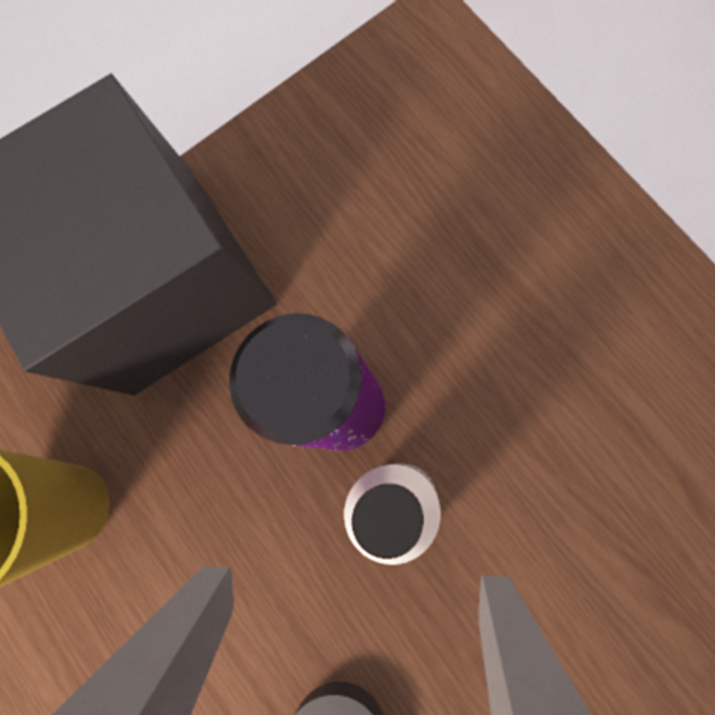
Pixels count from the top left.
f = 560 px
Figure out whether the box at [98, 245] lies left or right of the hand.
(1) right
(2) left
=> 2
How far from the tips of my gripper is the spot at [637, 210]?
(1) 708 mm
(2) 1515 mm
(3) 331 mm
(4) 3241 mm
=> 3
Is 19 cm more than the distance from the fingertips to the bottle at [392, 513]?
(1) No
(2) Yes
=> 2
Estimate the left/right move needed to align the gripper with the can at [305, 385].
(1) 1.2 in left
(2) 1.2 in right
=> 1
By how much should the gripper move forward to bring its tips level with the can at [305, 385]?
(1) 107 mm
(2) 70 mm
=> 1
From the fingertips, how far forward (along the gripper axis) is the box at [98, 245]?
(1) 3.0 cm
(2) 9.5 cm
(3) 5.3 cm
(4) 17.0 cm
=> 4
